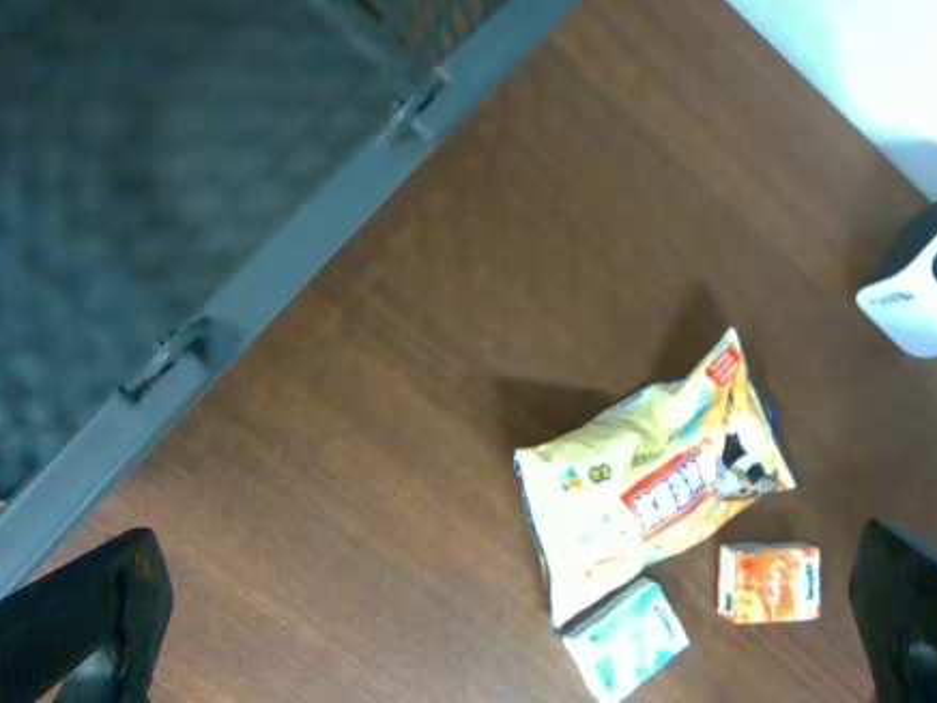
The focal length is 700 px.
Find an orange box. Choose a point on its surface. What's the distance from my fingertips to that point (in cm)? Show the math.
Where the fingertips would meet: at (509, 565), depth ≈ 9.5 cm
Orange box: at (768, 572), depth ≈ 52.4 cm
Ahead = object depth − fingertip depth = 52.4 − 9.5 = 42.9 cm
Right of the fingertips ≈ 19.1 cm
Down from the fingertips ≈ 15.8 cm
Straight-line distance = √(ahead² + right² + down²) = √(42.9² + 19.1² + 15.8²) = 49.5 cm
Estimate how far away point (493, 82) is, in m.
0.217
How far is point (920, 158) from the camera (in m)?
0.615
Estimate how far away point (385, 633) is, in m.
0.455
